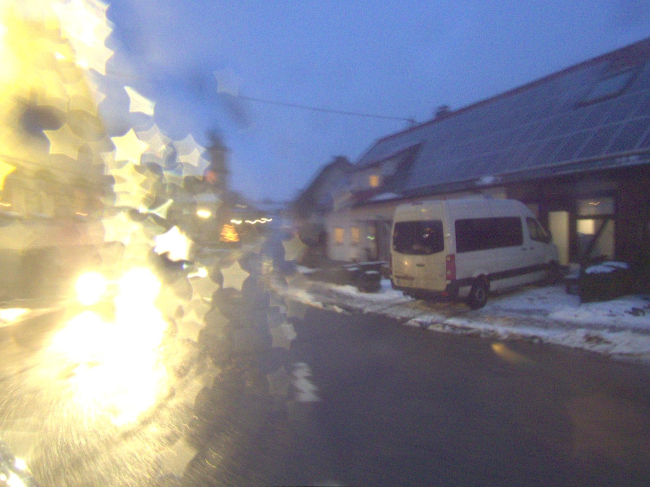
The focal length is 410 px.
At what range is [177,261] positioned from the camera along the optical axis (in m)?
31.2

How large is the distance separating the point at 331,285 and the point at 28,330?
353 inches

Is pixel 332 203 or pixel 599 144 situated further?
pixel 332 203

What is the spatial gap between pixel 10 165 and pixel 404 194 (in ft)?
49.7

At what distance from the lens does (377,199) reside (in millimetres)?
20712

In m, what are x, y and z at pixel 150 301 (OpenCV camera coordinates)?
(-5.38, 1.75, 12.38)

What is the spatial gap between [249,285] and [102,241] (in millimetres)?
6743

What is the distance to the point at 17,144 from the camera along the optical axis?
12.5 metres

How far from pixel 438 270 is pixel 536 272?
3.91 meters

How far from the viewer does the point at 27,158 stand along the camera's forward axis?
509 inches

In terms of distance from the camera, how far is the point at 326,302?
1155 cm

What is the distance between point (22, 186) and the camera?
41.6 ft

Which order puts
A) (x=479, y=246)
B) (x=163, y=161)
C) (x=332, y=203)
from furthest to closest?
(x=163, y=161) > (x=332, y=203) > (x=479, y=246)

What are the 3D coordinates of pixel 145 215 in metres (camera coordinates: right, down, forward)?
(-18.69, -2.85, 41.75)

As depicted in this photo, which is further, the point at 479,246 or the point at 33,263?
the point at 33,263

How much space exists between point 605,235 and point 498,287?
4.27m

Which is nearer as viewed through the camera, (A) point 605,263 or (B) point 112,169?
(A) point 605,263

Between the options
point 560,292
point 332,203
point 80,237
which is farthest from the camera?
point 332,203

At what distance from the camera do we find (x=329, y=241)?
27756mm

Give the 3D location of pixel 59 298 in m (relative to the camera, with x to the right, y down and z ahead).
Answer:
(-8.57, 1.73, 12.84)

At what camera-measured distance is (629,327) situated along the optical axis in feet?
25.7

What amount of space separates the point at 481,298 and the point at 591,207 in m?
5.50

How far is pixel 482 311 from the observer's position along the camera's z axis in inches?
377
